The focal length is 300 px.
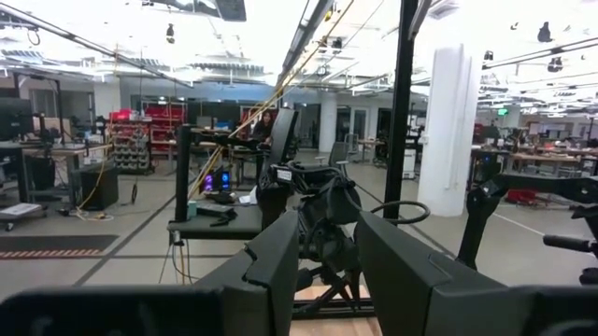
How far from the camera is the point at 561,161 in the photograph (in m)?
4.65

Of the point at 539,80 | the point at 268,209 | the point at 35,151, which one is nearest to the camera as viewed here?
the point at 268,209

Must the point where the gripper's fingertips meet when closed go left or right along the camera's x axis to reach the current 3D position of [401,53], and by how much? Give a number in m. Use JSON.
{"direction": "right", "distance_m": 0.250}

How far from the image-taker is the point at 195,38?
4.85 meters

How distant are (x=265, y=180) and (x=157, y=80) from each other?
16.970 feet

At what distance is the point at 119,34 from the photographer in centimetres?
468.4

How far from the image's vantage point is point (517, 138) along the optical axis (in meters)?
4.96

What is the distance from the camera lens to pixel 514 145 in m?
4.92

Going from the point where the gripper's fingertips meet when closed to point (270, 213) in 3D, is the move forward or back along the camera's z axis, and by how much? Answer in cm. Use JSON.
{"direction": "forward", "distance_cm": 69.4}

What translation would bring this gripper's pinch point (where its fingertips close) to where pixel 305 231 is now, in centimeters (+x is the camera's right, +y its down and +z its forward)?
(-0.5, 8.1, 39.5)

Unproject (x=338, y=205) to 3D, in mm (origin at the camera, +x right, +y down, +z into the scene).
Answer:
(57, 53, 465)

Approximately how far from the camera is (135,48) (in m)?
4.80

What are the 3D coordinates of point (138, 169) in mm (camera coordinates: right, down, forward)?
(-2794, -28, 5160)

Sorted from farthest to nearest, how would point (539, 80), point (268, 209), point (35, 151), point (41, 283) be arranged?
1. point (539, 80)
2. point (35, 151)
3. point (41, 283)
4. point (268, 209)

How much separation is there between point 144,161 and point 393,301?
19.020 ft

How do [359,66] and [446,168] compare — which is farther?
[359,66]

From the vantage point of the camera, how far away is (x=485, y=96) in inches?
203.86

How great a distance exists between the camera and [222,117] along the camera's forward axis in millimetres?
5301

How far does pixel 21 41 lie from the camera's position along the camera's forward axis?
453.5 cm

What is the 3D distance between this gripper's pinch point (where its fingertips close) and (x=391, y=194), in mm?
739

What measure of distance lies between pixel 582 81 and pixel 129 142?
290.51 inches

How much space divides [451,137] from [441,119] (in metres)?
0.26

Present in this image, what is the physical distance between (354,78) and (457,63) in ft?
6.22

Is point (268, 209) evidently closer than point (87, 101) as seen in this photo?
Yes

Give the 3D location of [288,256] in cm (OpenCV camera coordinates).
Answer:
(-0.3, 2.1, 7.6)

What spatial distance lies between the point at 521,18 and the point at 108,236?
5.37 metres
